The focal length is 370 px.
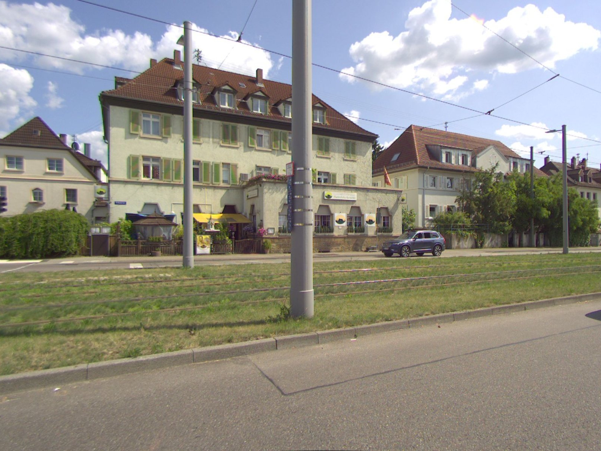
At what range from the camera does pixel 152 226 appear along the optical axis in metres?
26.7

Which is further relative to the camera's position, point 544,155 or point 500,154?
point 544,155

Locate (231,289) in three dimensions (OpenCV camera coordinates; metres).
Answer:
(-1.62, 1.45, 8.89)

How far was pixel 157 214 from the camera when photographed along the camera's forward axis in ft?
78.2

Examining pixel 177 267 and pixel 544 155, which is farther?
pixel 544 155

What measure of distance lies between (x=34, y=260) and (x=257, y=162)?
1666 centimetres

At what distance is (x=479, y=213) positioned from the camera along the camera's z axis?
36.3 meters

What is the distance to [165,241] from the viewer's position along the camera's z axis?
928 inches

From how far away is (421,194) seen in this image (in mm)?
38681

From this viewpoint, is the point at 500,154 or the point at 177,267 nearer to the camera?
the point at 177,267

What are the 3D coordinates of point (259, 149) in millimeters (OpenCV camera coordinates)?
(-3294, -6012, 30775)

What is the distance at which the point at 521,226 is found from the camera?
3872 centimetres

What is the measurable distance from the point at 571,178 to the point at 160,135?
56.2 metres

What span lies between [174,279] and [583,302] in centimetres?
1013

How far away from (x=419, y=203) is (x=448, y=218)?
4058 millimetres

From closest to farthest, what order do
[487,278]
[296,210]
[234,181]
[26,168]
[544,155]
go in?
[296,210] → [487,278] → [234,181] → [26,168] → [544,155]

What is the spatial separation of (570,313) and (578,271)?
23.9 ft

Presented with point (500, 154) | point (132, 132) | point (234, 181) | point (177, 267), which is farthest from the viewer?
point (500, 154)

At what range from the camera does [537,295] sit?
7.48 meters

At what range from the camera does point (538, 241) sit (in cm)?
4079

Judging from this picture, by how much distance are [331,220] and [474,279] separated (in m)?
19.0

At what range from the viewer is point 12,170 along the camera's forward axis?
128ft

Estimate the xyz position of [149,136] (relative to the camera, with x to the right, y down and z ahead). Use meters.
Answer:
(-10.68, -6.04, 27.20)
